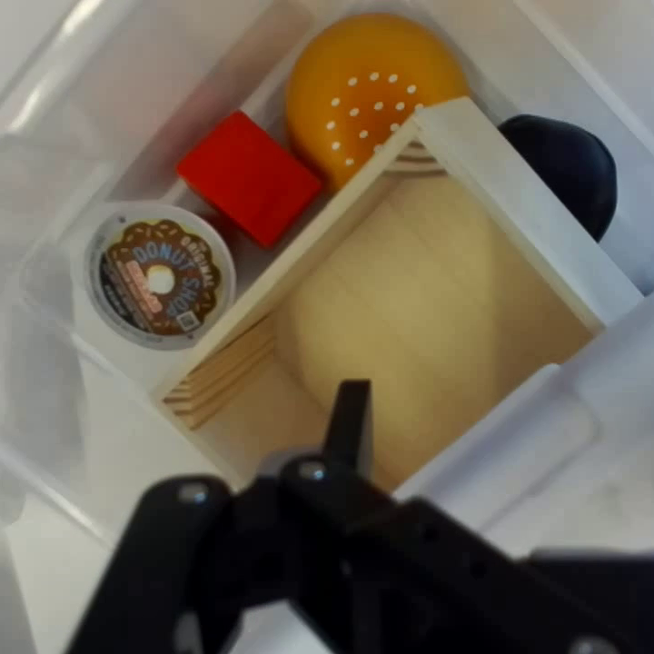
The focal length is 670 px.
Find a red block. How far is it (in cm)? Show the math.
Position in the image: (242, 173)
Opposite edges: (204, 139), (295, 218)
Size in pixels = sqrt((295 - 204)^2 + (218 - 139)^2) = 121 px
Real size ≈ 3.9 cm
Distance from the camera = focal length * real size / size in pixels = 670 * 3.9 / 121 = 21.6 cm
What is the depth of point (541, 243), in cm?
18.9
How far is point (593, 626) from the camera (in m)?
0.073
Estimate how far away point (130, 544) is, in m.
0.095
